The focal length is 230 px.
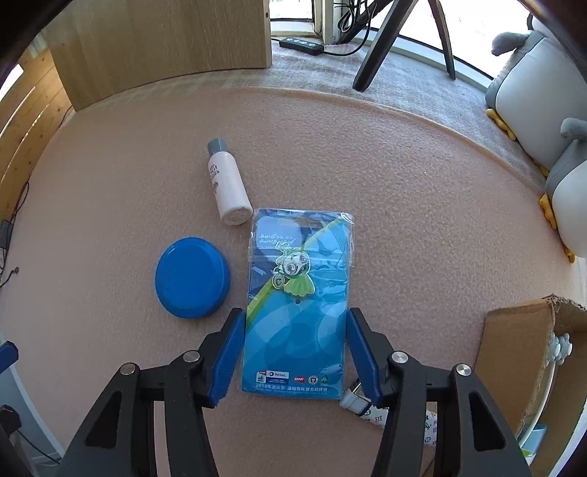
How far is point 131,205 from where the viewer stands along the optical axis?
0.158m

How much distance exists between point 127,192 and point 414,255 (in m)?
0.241

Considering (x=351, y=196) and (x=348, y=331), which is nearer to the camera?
(x=348, y=331)

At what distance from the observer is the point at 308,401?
112 mm

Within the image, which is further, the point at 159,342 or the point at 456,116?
the point at 456,116

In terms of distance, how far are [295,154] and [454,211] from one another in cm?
12.8

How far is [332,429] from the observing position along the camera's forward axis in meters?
0.106

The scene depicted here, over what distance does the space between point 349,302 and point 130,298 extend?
0.156m

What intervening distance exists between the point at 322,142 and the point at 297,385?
0.546 feet

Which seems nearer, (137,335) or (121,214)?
(137,335)

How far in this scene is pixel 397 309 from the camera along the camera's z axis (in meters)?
0.123

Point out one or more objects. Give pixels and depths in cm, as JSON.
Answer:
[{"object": "blue card packet", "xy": [299, 304], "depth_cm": 11.7}, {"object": "pink mat", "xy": [404, 183], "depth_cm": 14.6}]

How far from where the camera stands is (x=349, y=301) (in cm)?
12.7

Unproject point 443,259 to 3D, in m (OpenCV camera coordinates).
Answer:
(0.100, 0.003, 0.129)

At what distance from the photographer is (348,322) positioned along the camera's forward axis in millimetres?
111

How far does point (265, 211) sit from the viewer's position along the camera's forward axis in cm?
13.2

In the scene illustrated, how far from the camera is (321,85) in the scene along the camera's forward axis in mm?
184

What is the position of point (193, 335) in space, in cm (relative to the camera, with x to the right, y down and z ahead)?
(-6.4, 5.1, 12.7)
